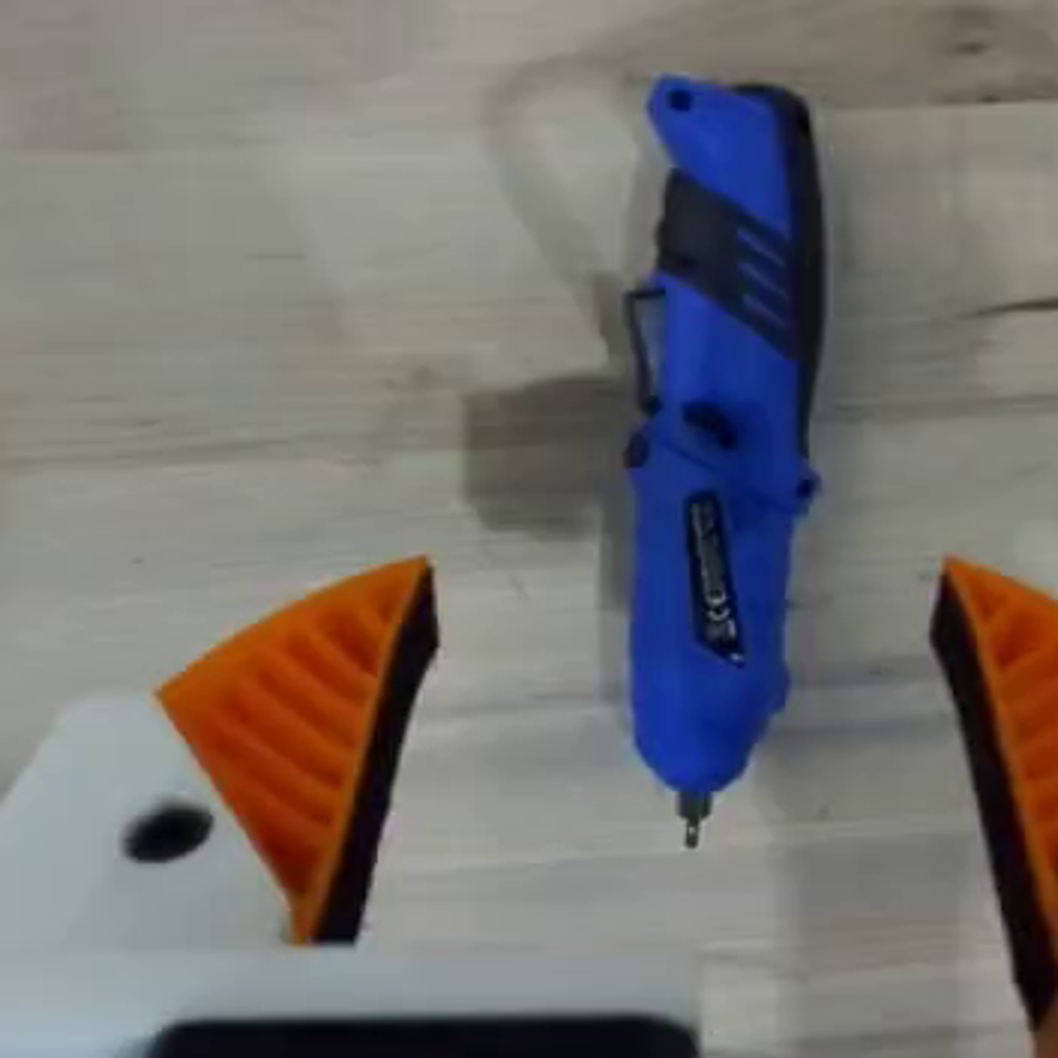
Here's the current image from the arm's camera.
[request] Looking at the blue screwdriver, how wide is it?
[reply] 52 mm.
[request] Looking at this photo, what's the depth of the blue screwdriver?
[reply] 298 mm.
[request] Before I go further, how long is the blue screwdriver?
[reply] 202 mm.
